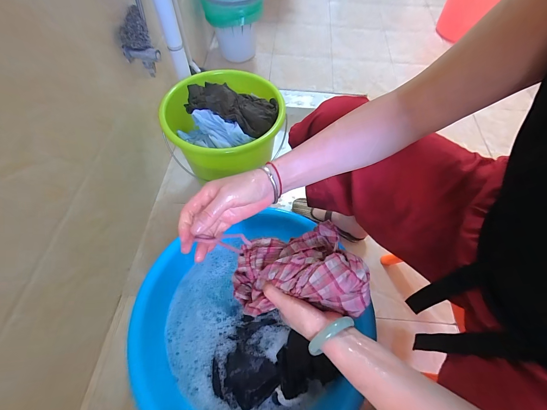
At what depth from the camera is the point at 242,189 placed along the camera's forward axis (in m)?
0.315

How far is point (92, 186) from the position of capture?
56.9 cm

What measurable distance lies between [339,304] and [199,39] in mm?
1275

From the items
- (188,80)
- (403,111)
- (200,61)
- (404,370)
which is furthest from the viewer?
(200,61)

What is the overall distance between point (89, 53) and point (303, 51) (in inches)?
39.47

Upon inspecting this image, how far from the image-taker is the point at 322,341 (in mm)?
303

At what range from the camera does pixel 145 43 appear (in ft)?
2.020

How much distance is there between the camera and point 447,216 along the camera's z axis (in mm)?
411

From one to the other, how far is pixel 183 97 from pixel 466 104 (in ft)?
2.161

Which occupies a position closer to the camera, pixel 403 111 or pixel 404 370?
pixel 404 370

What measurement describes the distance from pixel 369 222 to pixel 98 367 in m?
0.734

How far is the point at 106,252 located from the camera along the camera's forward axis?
2.025ft

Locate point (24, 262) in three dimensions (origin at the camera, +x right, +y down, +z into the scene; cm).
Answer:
(-40.9, 9.5, 41.6)

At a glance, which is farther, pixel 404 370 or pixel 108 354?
pixel 108 354

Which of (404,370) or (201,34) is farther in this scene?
(201,34)

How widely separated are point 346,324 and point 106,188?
2.008ft

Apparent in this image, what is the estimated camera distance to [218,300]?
0.626 metres

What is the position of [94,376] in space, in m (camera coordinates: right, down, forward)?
(-0.432, 0.414, 0.612)

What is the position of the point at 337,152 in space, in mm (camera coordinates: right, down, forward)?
(87, -72, 344)

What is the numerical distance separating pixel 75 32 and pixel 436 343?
0.884m

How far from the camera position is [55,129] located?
0.455 m

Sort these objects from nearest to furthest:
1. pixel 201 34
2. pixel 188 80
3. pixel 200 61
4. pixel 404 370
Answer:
pixel 404 370 → pixel 188 80 → pixel 201 34 → pixel 200 61

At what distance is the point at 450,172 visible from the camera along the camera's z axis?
1.273ft
